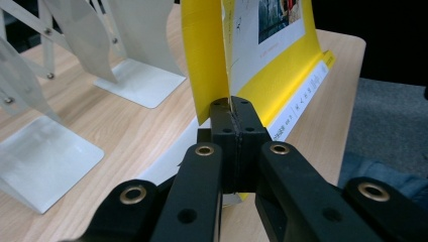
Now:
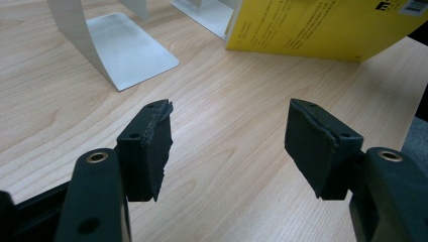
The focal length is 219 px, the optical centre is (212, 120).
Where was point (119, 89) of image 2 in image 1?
[42, 211]
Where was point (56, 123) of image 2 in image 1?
out of view
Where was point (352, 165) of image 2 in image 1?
on the gripper
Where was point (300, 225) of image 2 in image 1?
out of view
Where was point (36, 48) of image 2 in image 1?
out of view
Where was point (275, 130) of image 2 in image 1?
hidden
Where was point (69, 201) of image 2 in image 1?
on the gripper
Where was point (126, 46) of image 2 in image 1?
[49, 155]
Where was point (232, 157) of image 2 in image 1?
out of view
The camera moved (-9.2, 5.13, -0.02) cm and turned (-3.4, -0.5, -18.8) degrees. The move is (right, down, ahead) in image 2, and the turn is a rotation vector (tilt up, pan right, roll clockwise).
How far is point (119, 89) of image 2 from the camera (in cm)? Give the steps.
Match in image 1: (42, 211)
Lens distortion: small
Without the rotation = (42, 211) rotated by (3.4, 0.5, 18.8) degrees = (30, 138)
Shift in x = 30 - 119 = -89 px
Pixels from centre = 30 - 212 = -182 px
Depth = (focal length × move right - pixels from centre × move ahead) / shift = (219 × (-9.2) - (-182) × (-0.02)) / (-89) = (-2014.8 - 3.64) / (-89) = -2018.44 / (-89) = 22.7 cm
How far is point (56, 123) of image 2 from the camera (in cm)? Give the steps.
Match in image 1: out of view, so can't triangulate
Depth by eye ≈ 18.8 cm
